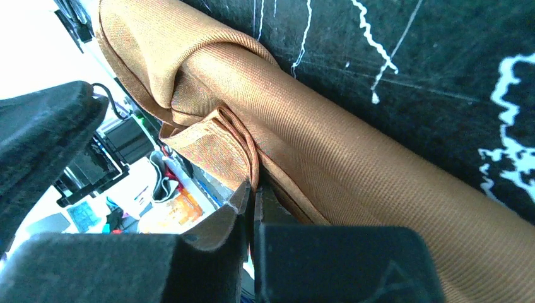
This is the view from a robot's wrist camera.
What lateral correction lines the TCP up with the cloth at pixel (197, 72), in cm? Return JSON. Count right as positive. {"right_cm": -1.6}
